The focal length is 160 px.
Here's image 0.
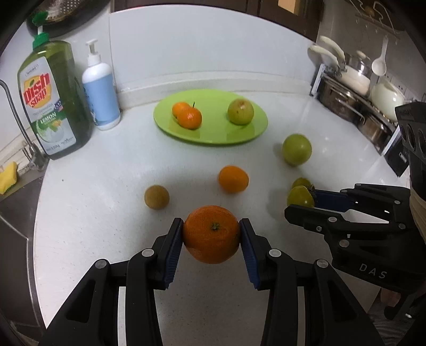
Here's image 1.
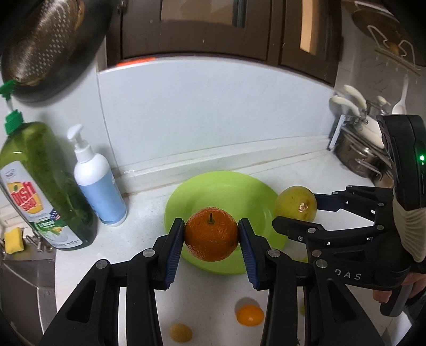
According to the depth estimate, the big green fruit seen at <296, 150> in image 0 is 21.1 cm from the camera.
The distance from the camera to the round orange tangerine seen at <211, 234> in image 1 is 10.0 cm.
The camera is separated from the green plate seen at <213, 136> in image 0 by 24.9 cm.
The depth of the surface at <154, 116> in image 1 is 25.6 cm.
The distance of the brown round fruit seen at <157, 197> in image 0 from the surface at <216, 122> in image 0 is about 18.9 cm.
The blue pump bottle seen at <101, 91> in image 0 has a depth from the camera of 20.4 cm.
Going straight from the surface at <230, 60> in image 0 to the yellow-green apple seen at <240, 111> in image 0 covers 22.5 cm.
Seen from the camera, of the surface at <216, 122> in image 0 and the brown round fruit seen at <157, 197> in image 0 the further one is the surface at <216, 122> in image 0.
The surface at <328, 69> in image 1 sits 38.0 cm from the camera.
